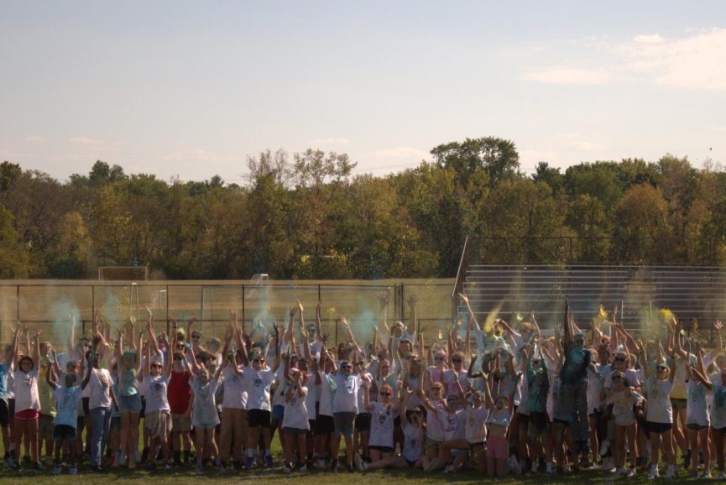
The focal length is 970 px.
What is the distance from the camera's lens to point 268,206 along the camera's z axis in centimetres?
6931

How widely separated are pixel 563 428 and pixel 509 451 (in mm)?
804

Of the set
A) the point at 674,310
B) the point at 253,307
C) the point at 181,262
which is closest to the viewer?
the point at 674,310

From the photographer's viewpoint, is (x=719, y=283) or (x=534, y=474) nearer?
(x=534, y=474)

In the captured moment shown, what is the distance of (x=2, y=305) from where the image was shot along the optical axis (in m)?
46.6

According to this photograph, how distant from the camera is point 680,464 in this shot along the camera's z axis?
13.0m

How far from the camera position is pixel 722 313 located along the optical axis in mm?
34489

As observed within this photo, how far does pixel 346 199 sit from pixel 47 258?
2284cm

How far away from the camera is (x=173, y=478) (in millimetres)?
12349

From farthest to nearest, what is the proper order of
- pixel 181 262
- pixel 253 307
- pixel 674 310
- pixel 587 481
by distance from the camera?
pixel 181 262 > pixel 253 307 > pixel 674 310 > pixel 587 481

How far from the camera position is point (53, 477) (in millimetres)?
12365

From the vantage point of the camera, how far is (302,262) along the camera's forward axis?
65846 mm

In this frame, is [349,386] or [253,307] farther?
[253,307]

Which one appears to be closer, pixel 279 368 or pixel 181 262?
pixel 279 368

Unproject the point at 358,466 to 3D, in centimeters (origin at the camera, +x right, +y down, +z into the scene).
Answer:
(-6, 301, 1298)

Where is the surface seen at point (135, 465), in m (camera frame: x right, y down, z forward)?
(-3.04, 2.98, 13.05)

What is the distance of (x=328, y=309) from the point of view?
41.6 m

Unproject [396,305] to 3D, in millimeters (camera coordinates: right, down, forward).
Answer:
(1182, 2197, 33929)

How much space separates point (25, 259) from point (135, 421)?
58.9 m

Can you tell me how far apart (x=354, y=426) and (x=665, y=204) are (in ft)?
213

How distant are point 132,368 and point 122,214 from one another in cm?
6282

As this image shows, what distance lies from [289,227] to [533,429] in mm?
58539

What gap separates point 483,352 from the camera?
14.7 metres
